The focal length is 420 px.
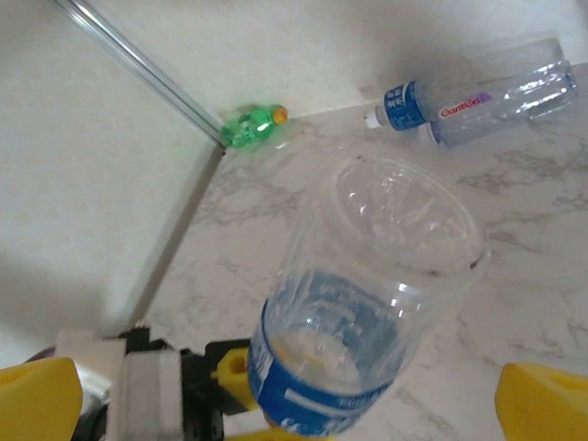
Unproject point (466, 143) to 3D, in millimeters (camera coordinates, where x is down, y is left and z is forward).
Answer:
(-104, -231, 570)

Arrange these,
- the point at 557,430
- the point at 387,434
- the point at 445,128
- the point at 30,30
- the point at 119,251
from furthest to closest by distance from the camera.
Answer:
1. the point at 119,251
2. the point at 30,30
3. the point at 445,128
4. the point at 387,434
5. the point at 557,430

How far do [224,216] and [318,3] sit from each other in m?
0.42

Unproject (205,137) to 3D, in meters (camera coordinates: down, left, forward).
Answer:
(-0.198, 0.212, 1.006)

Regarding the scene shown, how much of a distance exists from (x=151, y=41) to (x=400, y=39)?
1.558ft

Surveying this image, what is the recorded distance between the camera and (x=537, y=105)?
516 millimetres

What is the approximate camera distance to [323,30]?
619mm

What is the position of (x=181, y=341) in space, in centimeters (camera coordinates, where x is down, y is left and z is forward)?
(20.8, 19.2, 72.0)

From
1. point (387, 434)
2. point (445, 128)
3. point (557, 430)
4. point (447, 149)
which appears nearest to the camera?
point (557, 430)

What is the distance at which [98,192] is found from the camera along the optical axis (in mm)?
822

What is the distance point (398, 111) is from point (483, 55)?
12.9 cm

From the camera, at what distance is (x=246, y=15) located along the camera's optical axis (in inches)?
25.34

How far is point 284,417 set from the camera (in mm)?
177

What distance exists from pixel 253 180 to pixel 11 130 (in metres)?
0.43

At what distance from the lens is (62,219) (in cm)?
77.4

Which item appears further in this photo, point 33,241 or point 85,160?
point 85,160

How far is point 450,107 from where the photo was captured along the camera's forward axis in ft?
1.78

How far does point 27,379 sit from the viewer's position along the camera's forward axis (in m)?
0.08

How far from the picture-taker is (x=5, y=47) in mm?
696

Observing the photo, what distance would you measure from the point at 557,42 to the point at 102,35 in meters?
0.75

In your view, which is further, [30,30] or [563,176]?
[30,30]

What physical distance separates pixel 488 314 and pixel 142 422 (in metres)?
0.39
